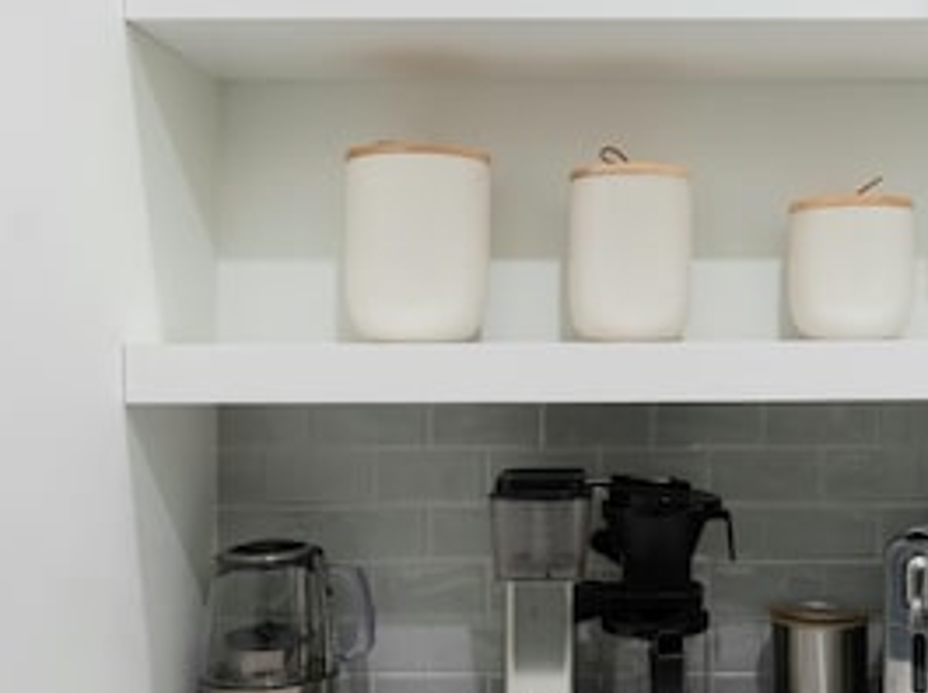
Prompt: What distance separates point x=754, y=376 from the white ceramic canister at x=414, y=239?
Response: 0.39 metres

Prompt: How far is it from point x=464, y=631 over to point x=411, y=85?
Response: 0.67 metres

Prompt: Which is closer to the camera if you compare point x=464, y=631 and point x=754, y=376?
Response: point x=754, y=376

